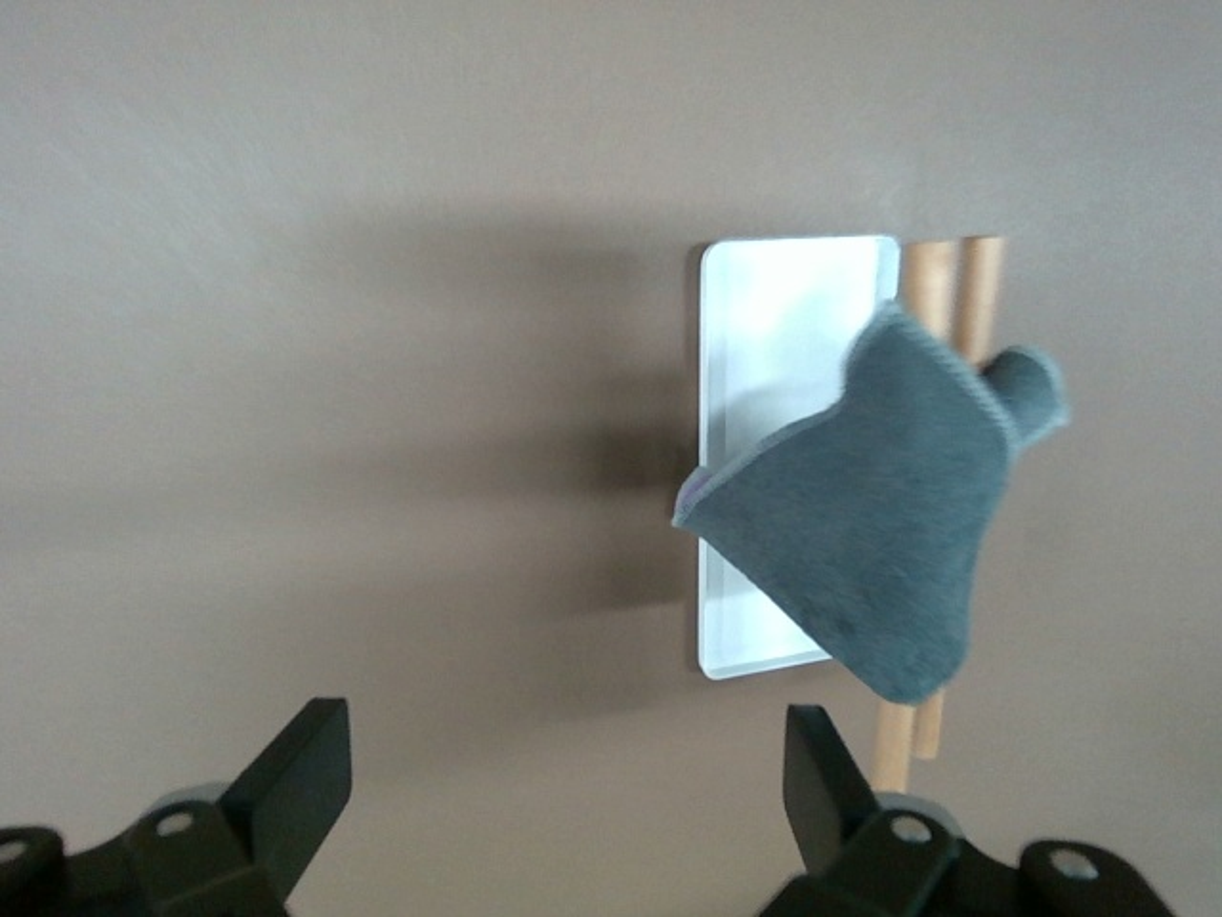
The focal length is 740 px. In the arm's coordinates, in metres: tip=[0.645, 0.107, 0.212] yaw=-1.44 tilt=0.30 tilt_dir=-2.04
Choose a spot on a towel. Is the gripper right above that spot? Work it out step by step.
Towel: at (854, 514)
Going straight down, the gripper lands at: (486, 485)
Gap right in the image ~ 0.128 m
Gap up in the image ~ 0.010 m, ignoring height (the point only appears below the landing spot because of the viewpoint)
Image right, in the arm's axes = (cos(yaw), sin(yaw)) = (cos(-1.44), sin(-1.44)) = (0.130, -0.991)
Image up, in the arm's axes = (-sin(yaw), cos(yaw)) = (0.991, 0.130)
Move = gap right * image right + gap up * image up = 0.128 * (0.130, -0.991) + 0.010 * (0.991, 0.130) = (0.027, -0.126) m
Goal = tip + move = (0.645, 0.107) + (0.027, -0.126) = (0.672, -0.019) m
Distance to move = sqrt(0.027**2 + (-0.126)**2) = 0.129 m
Lined up (within 0.02 m)? 0.129 >= 0.02, so no
